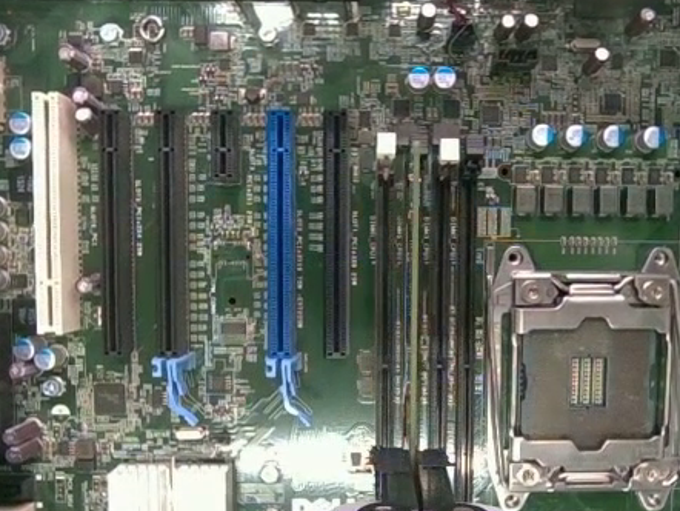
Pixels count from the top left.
Please determine how far apart the spot at pixel (x=406, y=367) and the spot at pixel (x=351, y=464) are. (in cm) Roughly is fine. Leave out the unit. 4
Need depth of the spot at pixel (x=263, y=265) from the camera. (in cm) Roughly is fine. Leave out the unit. 23
Find a socket and give the pixel. It may not be in the frame, in which case answer 'n/a'. (x=597, y=380)
